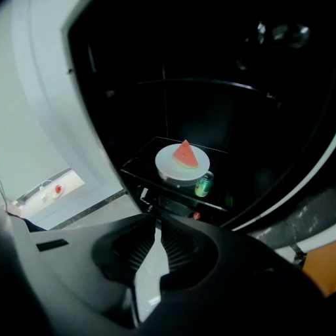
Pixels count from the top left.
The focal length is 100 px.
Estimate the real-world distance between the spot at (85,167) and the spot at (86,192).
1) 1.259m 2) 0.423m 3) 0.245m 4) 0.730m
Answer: 3) 0.245m
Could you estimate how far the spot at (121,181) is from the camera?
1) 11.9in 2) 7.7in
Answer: 1) 11.9in
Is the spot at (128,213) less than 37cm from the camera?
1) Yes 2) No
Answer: 2) No
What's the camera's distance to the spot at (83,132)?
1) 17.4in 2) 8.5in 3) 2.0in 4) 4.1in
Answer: 1) 17.4in
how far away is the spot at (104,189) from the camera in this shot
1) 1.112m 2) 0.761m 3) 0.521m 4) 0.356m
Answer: 2) 0.761m
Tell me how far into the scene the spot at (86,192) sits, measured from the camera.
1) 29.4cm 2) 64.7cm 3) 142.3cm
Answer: 2) 64.7cm
